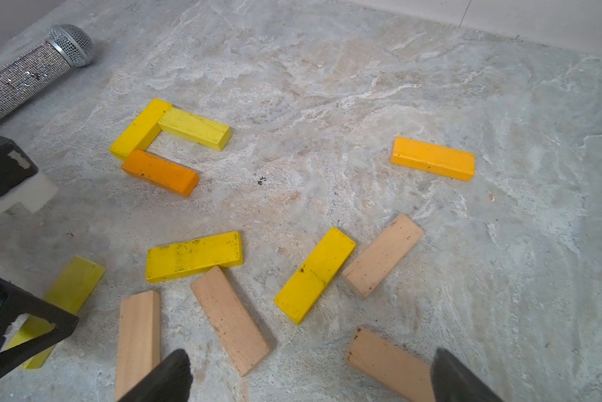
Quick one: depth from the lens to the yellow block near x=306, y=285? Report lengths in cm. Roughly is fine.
25
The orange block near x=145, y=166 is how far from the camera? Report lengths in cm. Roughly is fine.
31
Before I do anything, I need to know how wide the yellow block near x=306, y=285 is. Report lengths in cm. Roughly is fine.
3
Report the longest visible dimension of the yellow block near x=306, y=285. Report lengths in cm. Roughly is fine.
9
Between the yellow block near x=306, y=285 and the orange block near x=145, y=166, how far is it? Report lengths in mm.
230
